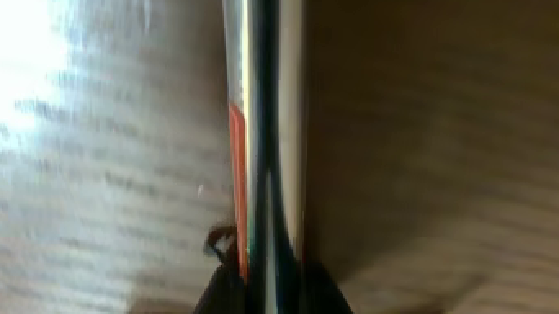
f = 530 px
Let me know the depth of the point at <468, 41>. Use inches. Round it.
Around 3in.
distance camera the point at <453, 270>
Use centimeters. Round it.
Around 10cm.
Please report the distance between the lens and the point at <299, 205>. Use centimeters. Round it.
Around 8cm.
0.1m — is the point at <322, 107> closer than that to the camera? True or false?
True.
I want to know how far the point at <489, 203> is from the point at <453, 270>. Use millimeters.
Around 17mm.
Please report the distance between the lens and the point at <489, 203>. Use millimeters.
Around 91mm.
